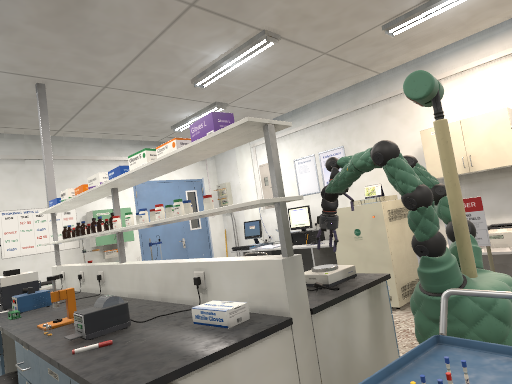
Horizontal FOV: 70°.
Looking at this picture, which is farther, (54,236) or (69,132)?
(69,132)

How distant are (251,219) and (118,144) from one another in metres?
2.78

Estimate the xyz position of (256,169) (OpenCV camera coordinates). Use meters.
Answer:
(0.009, -0.426, 6.855)

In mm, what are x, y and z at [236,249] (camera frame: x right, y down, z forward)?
(-337, 994, 6261)

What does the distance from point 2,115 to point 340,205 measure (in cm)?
475.0

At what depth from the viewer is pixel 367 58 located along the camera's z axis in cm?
443.8

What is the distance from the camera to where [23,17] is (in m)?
2.72

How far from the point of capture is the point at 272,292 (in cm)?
143.7

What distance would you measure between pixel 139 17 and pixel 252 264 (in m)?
2.42

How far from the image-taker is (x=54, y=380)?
53.42 inches

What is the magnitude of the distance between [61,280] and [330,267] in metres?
2.70

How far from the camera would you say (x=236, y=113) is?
588.4cm

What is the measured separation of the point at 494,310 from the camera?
1214 mm

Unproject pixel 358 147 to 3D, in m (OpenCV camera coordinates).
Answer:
(1.504, -0.653, 5.316)

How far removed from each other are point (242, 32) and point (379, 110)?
8.225 feet

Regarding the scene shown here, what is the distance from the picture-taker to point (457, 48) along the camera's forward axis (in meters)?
4.31

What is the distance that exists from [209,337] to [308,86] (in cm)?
443.1

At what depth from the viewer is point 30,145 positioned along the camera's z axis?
5.42 metres

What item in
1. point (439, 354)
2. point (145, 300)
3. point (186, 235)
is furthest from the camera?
point (186, 235)

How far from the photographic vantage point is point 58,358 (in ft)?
4.21

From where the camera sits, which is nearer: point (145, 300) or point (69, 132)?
point (145, 300)

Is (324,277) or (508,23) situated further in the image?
(508,23)

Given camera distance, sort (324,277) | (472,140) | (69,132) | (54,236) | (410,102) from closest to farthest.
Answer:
(324,277), (54,236), (472,140), (410,102), (69,132)
